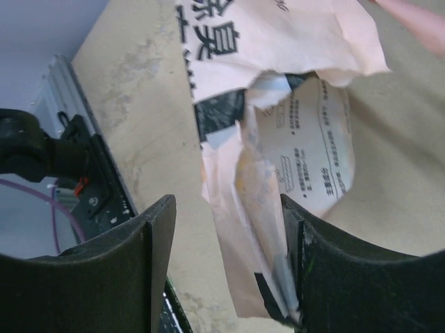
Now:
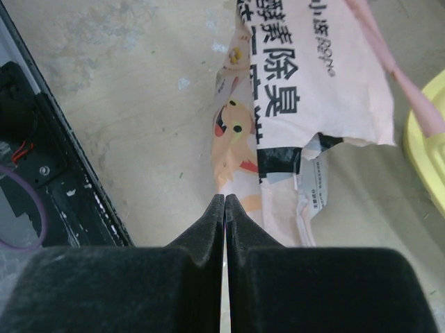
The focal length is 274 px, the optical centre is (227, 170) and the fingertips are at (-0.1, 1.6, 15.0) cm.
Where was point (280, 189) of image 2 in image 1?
[225, 154]
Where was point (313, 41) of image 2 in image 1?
out of view
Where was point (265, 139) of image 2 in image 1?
[199, 89]
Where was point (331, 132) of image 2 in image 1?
[288, 68]
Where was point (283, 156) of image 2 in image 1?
[224, 106]
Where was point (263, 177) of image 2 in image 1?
[203, 141]
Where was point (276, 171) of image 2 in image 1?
[218, 129]
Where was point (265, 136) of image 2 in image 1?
[200, 85]
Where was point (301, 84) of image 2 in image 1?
[239, 17]
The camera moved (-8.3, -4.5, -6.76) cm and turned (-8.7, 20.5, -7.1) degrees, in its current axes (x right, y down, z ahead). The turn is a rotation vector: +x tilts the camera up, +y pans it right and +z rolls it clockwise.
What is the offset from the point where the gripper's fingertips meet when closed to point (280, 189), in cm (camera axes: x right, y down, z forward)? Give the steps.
Same point in image 1: (225, 154)
Lens distortion: small
Corrected for the turn = (225, 154) rotated by (8.7, -20.5, 7.1) degrees = (126, 102)
Shift in x = 126 - 280 = -154 px
Pixels from centre = 126 - 227 = -101 px
Depth = (focal length * move right - pixels from centre * move ahead) / shift = (274 * (-8.3) - (-101) * (-6.76)) / (-154) = (-2274.2 - 682.76) / (-154) = -2956.96 / (-154) = 19.2 cm
Right of the camera = (x - centre x) * depth / focal length = (280 - 227) * 19.2 / 274 = 3.7 cm
Down from the camera = (y - centre y) * depth / focal length = (189 - 170) * 19.2 / 274 = 1.3 cm
From the fingertips = (right, down, depth) - fingertips = (3.7, 1.3, 19.2) - (-0.1, 1.6, 15.0) = (3.8, -0.3, 4.2) cm
Between the fingers? no
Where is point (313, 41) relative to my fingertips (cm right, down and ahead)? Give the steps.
Same point in image 1: out of view, so can't triangulate
Depth ~ 20.3 cm
Right of the camera ~ 6.5 cm
Down from the camera ~ -9.7 cm
From the fingertips = (right, down, depth) - fingertips = (6.5, -9.7, 20.3) - (-0.1, 1.6, 15.0) = (6.6, -11.3, 5.3) cm
Between the fingers? no
